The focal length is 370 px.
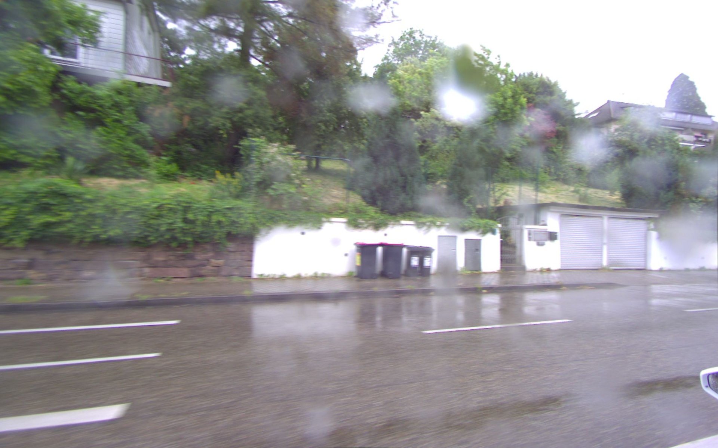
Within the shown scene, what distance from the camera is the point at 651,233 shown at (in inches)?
644

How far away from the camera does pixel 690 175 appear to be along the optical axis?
56.5 ft

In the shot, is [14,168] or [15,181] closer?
[15,181]

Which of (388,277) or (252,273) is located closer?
(252,273)

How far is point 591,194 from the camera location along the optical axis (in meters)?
27.2

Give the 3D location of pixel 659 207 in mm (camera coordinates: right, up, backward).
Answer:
(13192, 819, -16320)

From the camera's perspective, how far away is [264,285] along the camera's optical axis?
10.3m

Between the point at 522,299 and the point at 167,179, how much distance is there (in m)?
13.6

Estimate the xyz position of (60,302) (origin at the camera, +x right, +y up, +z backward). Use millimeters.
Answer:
(-6965, -1683, -8516)

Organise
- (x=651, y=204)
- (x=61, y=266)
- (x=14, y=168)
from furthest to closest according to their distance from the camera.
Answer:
(x=651, y=204), (x=14, y=168), (x=61, y=266)

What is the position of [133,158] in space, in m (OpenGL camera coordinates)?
(-7.73, 2.24, -12.47)

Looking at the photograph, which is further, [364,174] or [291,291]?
[364,174]

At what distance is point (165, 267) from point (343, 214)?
5020 millimetres

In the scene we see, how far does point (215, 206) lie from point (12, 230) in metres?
4.16

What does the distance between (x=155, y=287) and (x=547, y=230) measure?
44.7ft

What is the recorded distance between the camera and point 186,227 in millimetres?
9397

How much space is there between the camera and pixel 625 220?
16.1 meters

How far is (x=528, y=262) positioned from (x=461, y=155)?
4763mm

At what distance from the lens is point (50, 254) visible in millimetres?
8517

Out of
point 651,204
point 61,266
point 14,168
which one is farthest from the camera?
point 651,204

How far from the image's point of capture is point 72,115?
38.8ft

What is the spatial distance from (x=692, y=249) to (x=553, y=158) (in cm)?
1825

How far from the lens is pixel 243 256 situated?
32.9 ft
